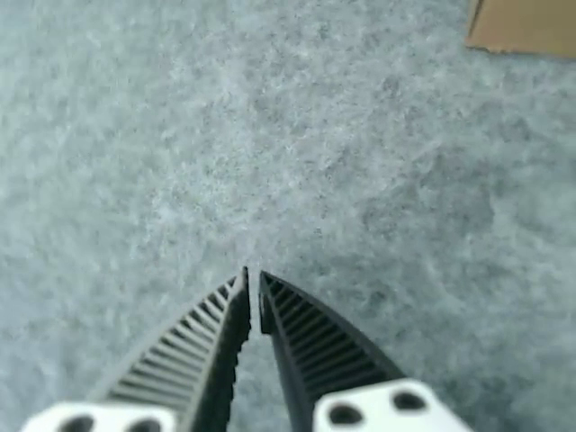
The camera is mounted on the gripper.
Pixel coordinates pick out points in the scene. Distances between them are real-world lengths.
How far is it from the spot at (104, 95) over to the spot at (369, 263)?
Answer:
16.9 cm
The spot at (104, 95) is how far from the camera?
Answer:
22.4 cm
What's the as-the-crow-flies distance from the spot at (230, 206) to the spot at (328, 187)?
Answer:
4.5 cm
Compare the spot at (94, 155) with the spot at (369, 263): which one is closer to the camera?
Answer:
The spot at (369, 263)
